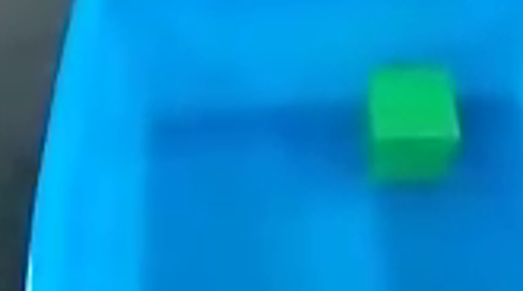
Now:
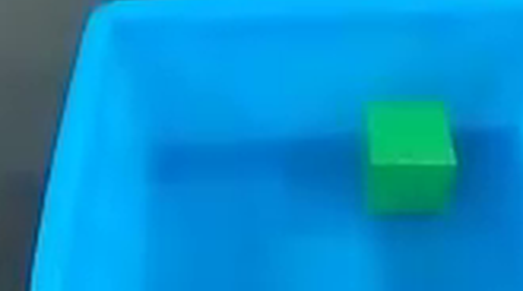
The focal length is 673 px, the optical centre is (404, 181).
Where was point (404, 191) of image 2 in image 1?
[405, 164]
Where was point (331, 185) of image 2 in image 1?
[331, 156]
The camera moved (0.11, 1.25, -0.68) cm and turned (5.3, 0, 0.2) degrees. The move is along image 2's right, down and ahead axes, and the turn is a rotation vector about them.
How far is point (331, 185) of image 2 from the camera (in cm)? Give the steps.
In image 1: (331, 156)
Lens distortion: small
Corrected for the turn = (331, 156) rotated by (-5.3, 0, -0.2) degrees = (331, 219)
Shift in y = 219 - 185 = 34 px
Pixels from centre = 219 - 181 = 38 px
Depth = (focal length * move down - pixels from centre * move ahead) / shift = (673 * 1.25 - 38 * (-0.68)) / 34 = (841.25 - (-25.84)) / 34 = 867.09 / 34 = 25.5 cm
